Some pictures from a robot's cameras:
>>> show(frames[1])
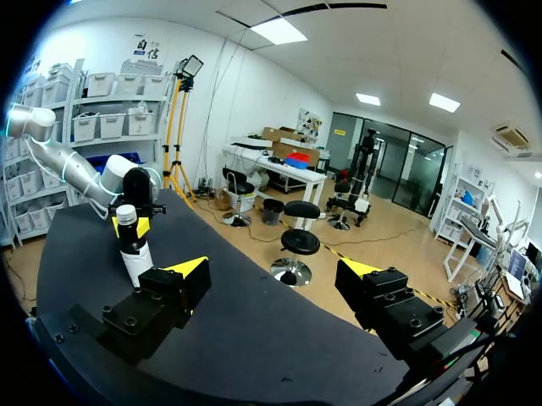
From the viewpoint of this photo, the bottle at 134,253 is 0.24 metres away.
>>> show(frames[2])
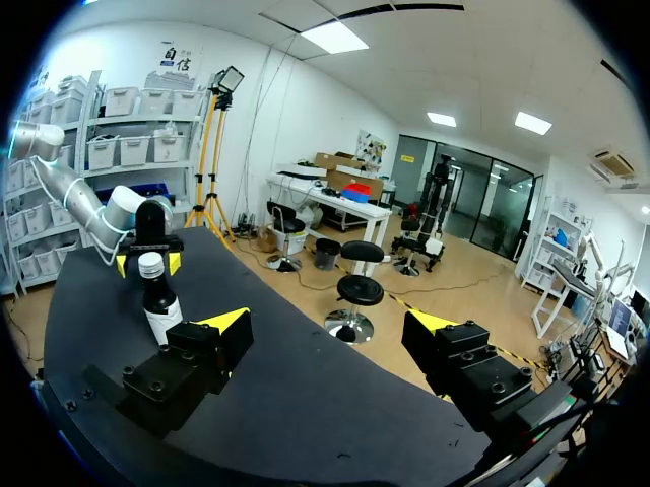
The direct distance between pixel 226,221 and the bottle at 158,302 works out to 2.14 metres.
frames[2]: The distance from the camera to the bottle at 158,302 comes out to 0.24 metres.
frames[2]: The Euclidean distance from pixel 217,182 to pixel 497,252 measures 5.35 metres.
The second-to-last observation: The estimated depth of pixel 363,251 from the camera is 1.91 metres.
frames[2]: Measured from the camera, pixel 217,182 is 2.11 metres away.
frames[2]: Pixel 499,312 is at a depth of 1.75 metres.
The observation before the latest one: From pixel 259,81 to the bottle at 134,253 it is 3.14 metres.
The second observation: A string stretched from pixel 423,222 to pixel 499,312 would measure 1.54 metres.
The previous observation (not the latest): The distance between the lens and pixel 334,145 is 4.93 metres.
